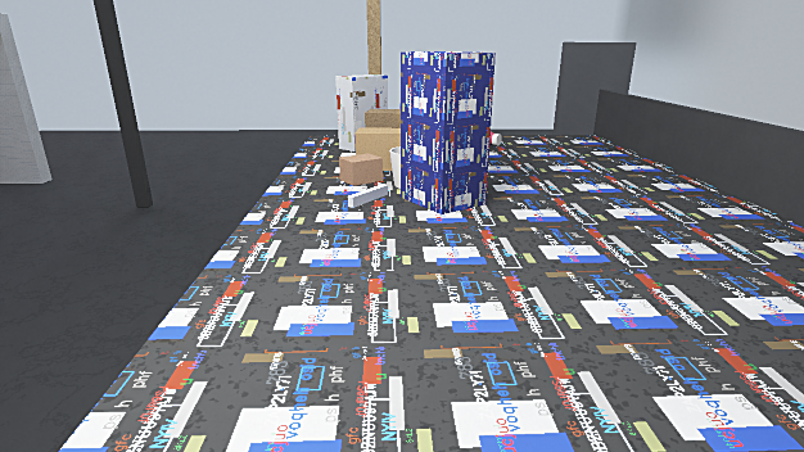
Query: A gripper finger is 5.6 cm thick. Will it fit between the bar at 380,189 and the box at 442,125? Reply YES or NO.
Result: NO
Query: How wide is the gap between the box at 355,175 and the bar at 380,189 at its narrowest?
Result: approximately 7.6 cm
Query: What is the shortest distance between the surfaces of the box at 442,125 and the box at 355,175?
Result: approximately 11.7 cm
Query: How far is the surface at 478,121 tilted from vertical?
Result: approximately 0°
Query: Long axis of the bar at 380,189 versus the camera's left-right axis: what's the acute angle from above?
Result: approximately 55°
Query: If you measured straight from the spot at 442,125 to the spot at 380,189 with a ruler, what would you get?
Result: approximately 18.8 cm
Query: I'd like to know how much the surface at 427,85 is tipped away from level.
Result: approximately 90°
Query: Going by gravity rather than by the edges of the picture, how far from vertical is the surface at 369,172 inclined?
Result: approximately 0°
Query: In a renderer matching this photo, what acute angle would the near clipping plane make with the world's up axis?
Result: approximately 20°
